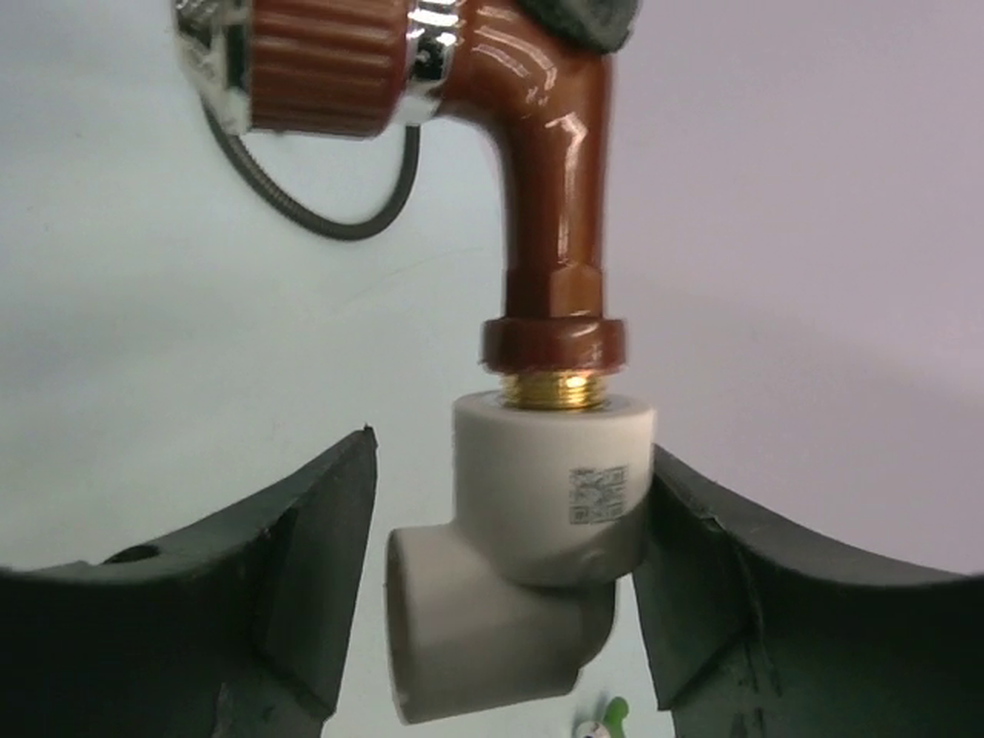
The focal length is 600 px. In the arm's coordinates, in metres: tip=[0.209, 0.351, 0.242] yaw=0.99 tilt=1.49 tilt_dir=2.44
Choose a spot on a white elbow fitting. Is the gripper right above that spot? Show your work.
White elbow fitting: at (500, 595)
Spot straight below the gripper: (83, 567)
Gap right in the image ≈ -0.020 m, after correcting for the viewing angle (in raw pixels, the point is right of the landing spot)
Gap up in the image ≈ -0.042 m
Image right, in the arm's axes = (cos(yaw), sin(yaw)) = (cos(0.99), sin(0.99)) = (0.549, 0.836)
Image up, in the arm's axes = (-sin(yaw), cos(yaw)) = (-0.836, 0.549)
Move = gap right × image right + gap up × image up = -0.020 × (0.549, 0.836) + (-0.042) × (-0.836, 0.549) = (0.024, -0.040) m
Goal = tip + move = (0.209, 0.351) + (0.024, -0.040) = (0.233, 0.311) m
Length of the move = √(0.024² + (-0.040)²) = 0.047 m
Lined up (within 0.02 m)? 0.047 ≥ 0.02, so no
